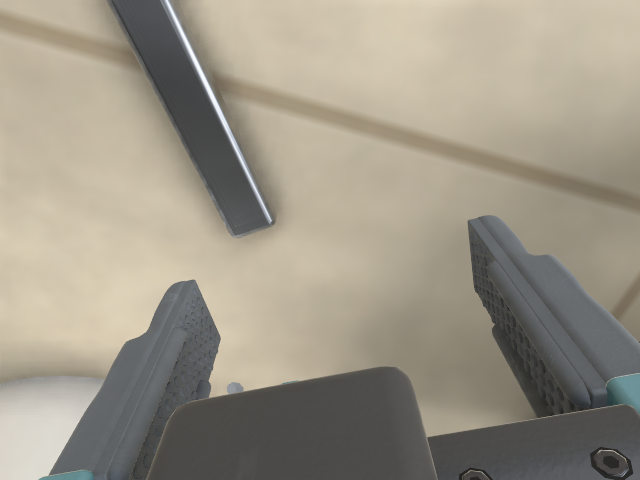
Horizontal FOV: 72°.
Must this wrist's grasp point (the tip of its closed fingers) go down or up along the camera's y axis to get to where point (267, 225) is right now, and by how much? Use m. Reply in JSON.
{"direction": "up", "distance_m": 0.025}

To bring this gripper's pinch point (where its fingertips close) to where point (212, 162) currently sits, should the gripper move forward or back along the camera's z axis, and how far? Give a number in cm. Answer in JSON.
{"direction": "forward", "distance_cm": 12.1}

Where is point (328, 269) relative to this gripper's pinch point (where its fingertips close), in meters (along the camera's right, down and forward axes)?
(0.001, 0.007, 0.179)

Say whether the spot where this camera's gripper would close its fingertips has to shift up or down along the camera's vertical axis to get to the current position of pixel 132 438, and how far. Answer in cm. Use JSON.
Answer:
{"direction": "down", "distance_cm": 2.9}

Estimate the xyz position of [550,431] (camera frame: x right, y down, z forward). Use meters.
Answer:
(0.034, 0.028, 0.065)

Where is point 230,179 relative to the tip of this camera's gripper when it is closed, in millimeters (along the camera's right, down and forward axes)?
(-63, -54, 127)

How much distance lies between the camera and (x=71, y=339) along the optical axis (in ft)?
1.21

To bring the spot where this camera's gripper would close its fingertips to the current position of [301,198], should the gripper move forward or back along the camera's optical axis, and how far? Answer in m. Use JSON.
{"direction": "forward", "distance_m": 0.152}

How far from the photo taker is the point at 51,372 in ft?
1.26

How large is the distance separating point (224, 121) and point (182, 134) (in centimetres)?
2.7

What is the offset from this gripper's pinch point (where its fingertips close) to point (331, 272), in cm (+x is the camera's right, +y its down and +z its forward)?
(0.3, 1.0, 18.1)

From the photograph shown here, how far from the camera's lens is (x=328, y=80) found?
273mm

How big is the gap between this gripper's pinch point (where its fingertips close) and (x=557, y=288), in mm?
73

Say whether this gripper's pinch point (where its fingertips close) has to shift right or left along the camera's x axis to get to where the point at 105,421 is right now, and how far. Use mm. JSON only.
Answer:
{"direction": "left", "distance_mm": 55}

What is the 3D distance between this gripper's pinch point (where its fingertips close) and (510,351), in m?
0.06

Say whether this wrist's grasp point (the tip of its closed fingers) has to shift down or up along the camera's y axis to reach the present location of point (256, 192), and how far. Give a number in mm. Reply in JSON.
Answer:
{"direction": "up", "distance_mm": 46}

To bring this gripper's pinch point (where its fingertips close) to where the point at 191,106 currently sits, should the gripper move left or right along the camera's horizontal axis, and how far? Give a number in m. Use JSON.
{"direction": "left", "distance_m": 0.082}

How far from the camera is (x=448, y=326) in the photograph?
0.36 m

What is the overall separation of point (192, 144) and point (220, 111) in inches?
1.08

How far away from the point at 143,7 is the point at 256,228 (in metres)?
0.14
